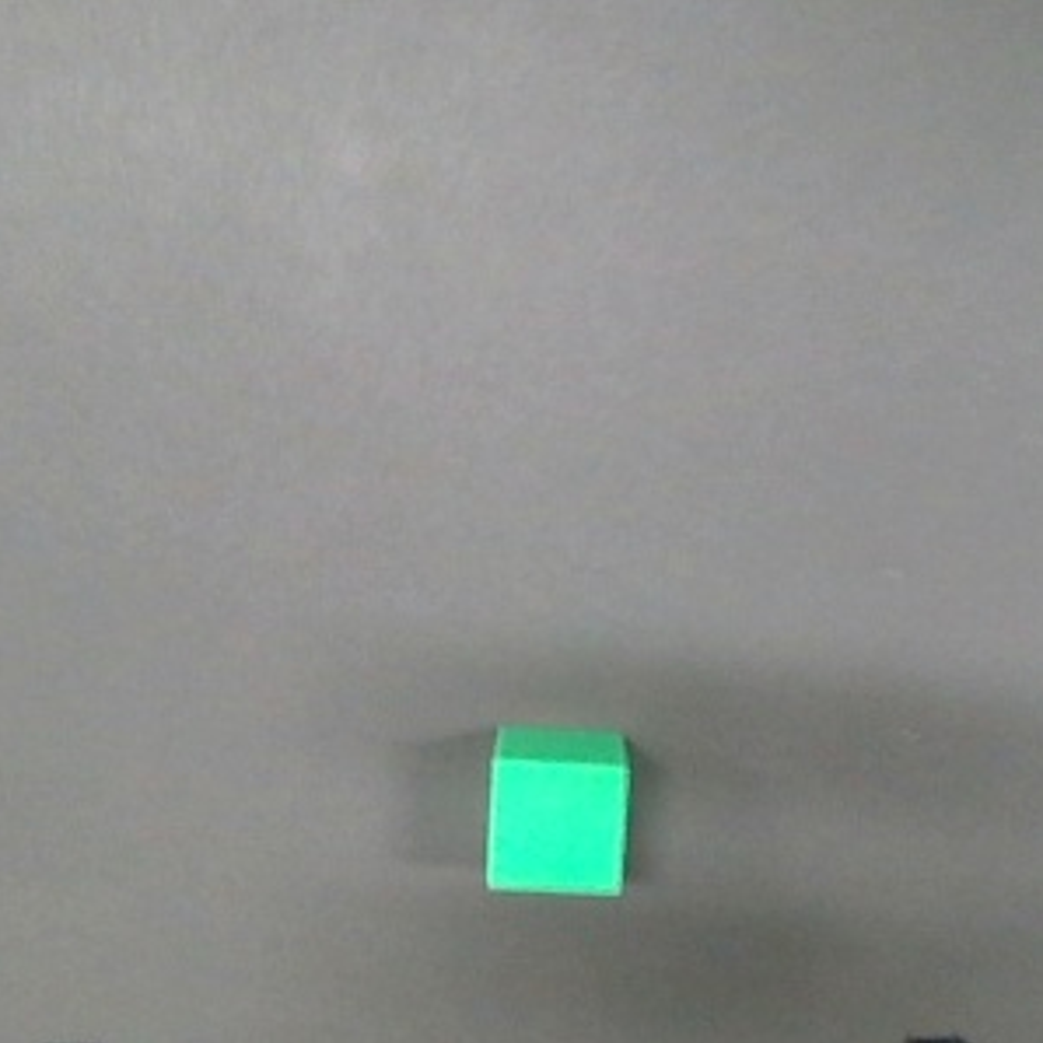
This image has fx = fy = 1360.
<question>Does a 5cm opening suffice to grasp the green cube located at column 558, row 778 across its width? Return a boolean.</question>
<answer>True</answer>
